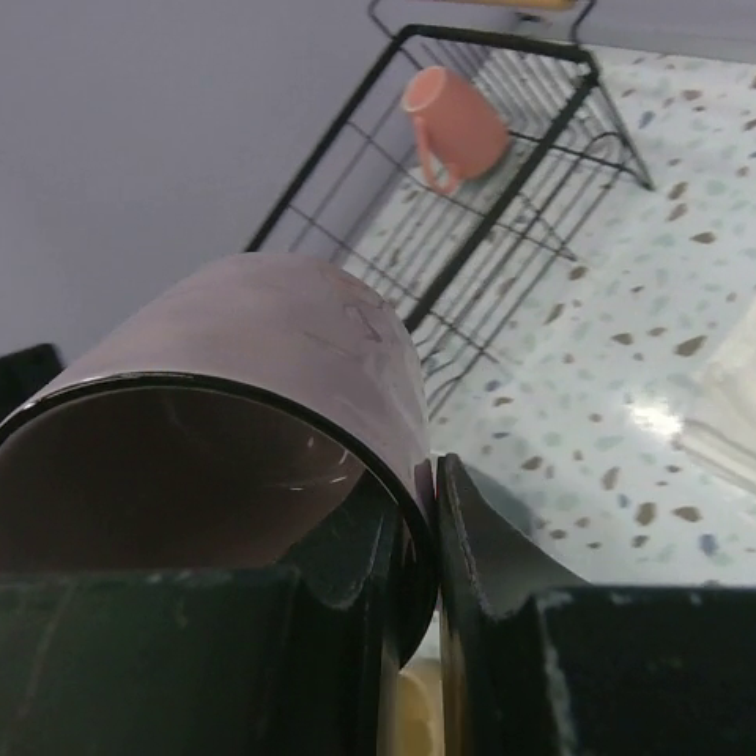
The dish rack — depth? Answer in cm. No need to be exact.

The dish rack sits about 78 cm away.

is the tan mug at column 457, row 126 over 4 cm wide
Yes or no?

Yes

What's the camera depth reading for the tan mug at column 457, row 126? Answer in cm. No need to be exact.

Depth: 65 cm.

